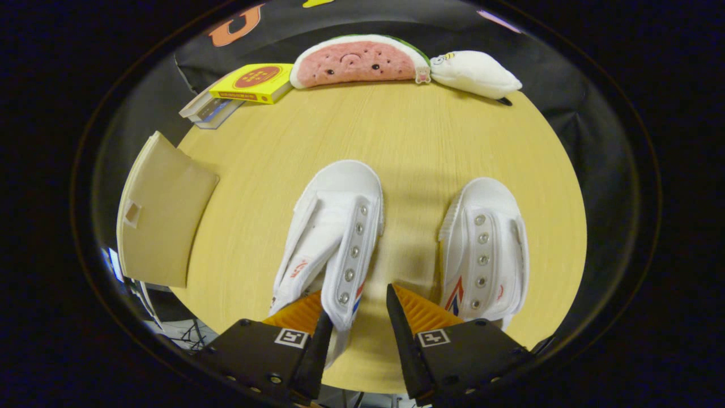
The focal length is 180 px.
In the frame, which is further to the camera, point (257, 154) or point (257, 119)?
point (257, 119)

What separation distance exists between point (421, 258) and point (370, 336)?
0.357 feet

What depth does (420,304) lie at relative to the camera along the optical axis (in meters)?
0.102

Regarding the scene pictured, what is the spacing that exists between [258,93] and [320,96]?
15.8 cm

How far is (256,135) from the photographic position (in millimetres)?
277

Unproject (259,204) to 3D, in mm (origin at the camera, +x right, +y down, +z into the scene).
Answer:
(-143, -5, 212)

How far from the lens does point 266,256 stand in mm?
181

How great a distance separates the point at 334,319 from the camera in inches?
3.63

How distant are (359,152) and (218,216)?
0.243m

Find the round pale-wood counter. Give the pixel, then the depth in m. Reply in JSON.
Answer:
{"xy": [408, 141], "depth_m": 0.230}

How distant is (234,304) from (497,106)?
618 millimetres

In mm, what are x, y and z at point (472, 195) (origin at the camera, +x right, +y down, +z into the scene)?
(94, -12, 145)

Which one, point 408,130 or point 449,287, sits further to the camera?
point 408,130

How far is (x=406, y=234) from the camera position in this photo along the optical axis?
0.587 ft

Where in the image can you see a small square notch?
(133, 214)

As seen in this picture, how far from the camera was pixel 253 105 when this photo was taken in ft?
1.088

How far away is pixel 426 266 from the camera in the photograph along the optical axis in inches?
6.49

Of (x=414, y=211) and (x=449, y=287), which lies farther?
(x=414, y=211)

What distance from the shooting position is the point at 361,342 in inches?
5.38
